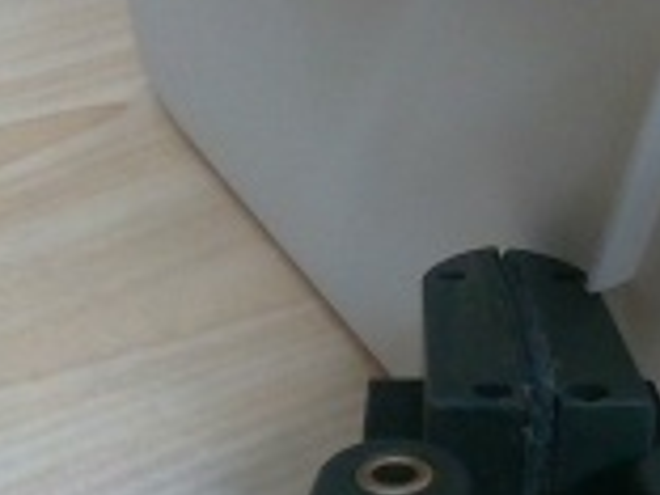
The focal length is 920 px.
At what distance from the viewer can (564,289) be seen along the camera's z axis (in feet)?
0.314

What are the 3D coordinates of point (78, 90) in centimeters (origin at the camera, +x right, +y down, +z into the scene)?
(-5.3, -3.3, 20.6)

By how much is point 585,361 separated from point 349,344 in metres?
0.085

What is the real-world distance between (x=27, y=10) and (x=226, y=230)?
8.3 centimetres

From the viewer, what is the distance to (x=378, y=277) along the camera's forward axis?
0.146 meters

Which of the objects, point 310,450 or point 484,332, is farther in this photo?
point 310,450

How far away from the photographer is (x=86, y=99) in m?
0.204

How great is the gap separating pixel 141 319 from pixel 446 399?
99 mm

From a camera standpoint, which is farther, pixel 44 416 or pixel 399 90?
pixel 44 416

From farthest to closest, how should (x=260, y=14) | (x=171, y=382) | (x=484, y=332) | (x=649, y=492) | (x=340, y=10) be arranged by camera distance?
(x=171, y=382), (x=260, y=14), (x=340, y=10), (x=484, y=332), (x=649, y=492)

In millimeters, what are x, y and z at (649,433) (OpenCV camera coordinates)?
(28, 16, 76)

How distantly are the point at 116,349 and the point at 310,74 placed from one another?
0.207ft

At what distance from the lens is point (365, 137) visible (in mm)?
126

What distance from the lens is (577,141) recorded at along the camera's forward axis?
0.090m

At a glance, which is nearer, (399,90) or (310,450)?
(399,90)

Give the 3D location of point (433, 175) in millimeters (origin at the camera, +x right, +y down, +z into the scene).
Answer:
(13, -9, 114)

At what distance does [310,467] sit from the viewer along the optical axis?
149 millimetres

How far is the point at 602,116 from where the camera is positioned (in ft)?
0.283

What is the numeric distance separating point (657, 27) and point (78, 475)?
4.40 inches

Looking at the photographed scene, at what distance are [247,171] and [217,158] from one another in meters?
0.011

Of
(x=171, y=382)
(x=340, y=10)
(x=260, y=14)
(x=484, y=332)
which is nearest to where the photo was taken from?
(x=484, y=332)

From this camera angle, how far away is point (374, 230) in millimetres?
139

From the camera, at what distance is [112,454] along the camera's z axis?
15.0cm
